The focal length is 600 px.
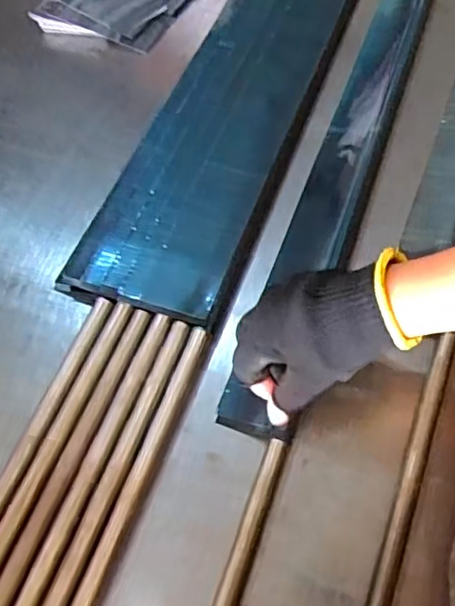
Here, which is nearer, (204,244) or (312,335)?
(312,335)

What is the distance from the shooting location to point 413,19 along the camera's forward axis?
2.137 ft

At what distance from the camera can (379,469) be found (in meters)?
0.435

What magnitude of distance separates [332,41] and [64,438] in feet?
1.588

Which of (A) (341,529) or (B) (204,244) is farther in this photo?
(B) (204,244)

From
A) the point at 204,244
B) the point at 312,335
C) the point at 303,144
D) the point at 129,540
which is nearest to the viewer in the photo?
the point at 312,335

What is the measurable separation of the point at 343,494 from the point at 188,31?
0.545m

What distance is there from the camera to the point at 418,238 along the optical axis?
20.54 inches

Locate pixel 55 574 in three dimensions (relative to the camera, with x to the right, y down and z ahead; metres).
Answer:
(-0.112, 0.180, 0.426)

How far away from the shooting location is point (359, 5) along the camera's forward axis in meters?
0.653

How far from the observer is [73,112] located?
0.635 m

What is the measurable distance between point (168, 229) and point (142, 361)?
0.121 meters

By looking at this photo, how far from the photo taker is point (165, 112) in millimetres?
599

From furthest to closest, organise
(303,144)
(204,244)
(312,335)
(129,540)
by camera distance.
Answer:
(303,144) → (204,244) → (129,540) → (312,335)

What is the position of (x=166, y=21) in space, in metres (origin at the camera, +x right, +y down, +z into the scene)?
(-0.070, -0.331, 0.695)

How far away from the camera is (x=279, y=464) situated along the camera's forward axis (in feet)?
1.441

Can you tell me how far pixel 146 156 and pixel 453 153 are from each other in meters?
0.299

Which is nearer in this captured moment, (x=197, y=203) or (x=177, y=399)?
(x=177, y=399)

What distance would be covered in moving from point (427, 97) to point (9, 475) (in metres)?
0.517

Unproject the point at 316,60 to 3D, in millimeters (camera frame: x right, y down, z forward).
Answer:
(96, -262, 624)

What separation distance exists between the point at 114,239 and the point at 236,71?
22.4 cm

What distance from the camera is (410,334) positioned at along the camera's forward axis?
37.0 cm

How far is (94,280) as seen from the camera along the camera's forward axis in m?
0.528
